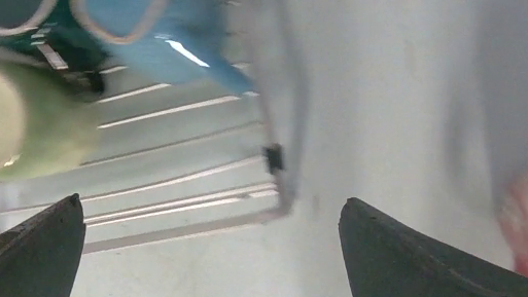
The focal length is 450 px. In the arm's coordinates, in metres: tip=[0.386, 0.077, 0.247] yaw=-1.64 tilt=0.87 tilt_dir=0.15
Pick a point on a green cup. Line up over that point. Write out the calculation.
Green cup: pixel (13, 123)
Spot straight below the gripper: (270, 166)
Error right in the image ≈ -0.159 m
Error up in the image ≈ 0.029 m
Image right, in the arm's axes = (cos(yaw), sin(yaw)) = (cos(-1.64), sin(-1.64)) = (-0.069, -0.998)
Image up, in the arm's axes = (-sin(yaw), cos(yaw)) = (0.998, -0.069)
Move = error right × image right + error up × image up = -0.159 × (-0.069, -0.998) + 0.029 × (0.998, -0.069) = (0.040, 0.157) m
Goal = tip + move = (0.386, 0.077) + (0.040, 0.157) = (0.426, 0.234) m
Length of the move = √(0.040² + 0.157²) = 0.162 m
Lined up before moving (within 0.02 m)? 0.162 ≥ 0.02, so no
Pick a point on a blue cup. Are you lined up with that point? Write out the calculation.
Blue cup: pixel (146, 7)
Spot straight below the gripper: (270, 166)
Error right in the image ≈ -0.061 m
Error up in the image ≈ 0.094 m
Image right, in the arm's axes = (cos(yaw), sin(yaw)) = (cos(-1.64), sin(-1.64)) = (-0.069, -0.998)
Image up, in the arm's axes = (-sin(yaw), cos(yaw)) = (0.998, -0.069)
Move = error right × image right + error up × image up = -0.061 × (-0.069, -0.998) + 0.094 × (0.998, -0.069) = (0.098, 0.054) m
Goal = tip + move = (0.386, 0.077) + (0.098, 0.054) = (0.484, 0.131) m
Length of the move = √(0.098² + 0.054²) = 0.112 m
Lined up (within 0.02 m)? 0.112 ≥ 0.02, so no
